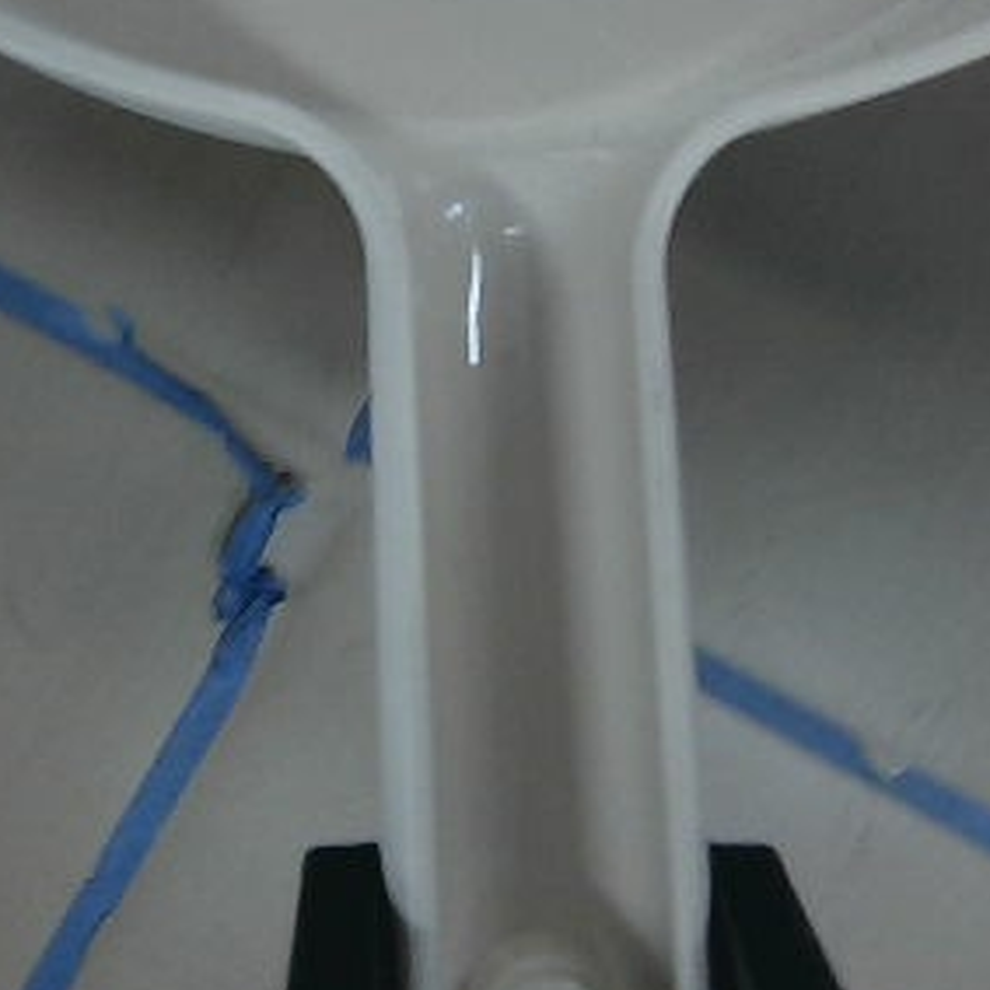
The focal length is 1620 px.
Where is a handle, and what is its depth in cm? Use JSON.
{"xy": [547, 855], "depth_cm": 15.1}
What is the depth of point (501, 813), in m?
0.151
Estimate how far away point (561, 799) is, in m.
0.153
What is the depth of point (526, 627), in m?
0.158
